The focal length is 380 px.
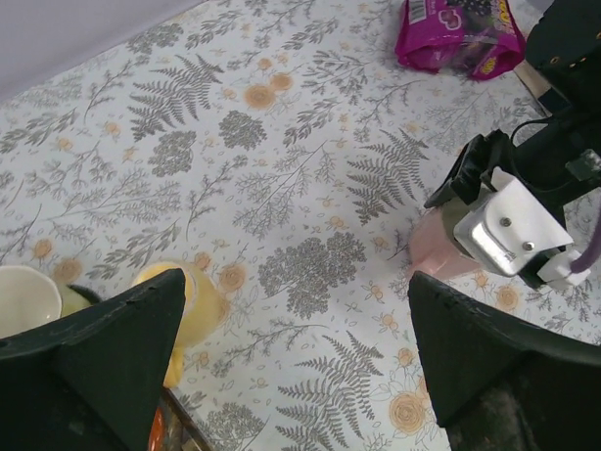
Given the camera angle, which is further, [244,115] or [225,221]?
[244,115]

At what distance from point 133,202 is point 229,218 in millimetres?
113

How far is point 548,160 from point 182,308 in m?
0.264

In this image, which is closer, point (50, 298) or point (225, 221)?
point (50, 298)

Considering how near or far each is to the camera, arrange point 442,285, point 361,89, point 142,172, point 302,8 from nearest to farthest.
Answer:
point 442,285 < point 142,172 < point 361,89 < point 302,8

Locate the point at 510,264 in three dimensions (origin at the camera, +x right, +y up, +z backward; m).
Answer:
(0.125, -0.023, -0.226)

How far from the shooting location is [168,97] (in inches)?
19.72

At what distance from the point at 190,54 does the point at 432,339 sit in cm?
52.9

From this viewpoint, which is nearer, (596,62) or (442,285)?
(442,285)

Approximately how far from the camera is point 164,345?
12.7 cm

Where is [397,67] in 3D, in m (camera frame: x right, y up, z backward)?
(0.145, 0.235, -0.569)

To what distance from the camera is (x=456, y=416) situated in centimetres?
10.2

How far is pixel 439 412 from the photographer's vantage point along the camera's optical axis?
0.378 feet

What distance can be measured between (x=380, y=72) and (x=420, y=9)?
0.098 m

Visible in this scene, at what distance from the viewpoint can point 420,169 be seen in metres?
0.511

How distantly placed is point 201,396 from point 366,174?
32.5 centimetres

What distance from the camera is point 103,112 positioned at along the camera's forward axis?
48.1 cm

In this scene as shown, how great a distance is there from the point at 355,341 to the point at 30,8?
0.522 metres

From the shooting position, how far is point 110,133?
47.2 centimetres

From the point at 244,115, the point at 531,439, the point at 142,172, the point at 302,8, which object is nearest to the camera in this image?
the point at 531,439

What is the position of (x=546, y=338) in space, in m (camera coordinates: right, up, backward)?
(0.054, -0.025, -0.082)

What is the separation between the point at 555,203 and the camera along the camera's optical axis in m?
0.277

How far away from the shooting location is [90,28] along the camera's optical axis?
493 mm
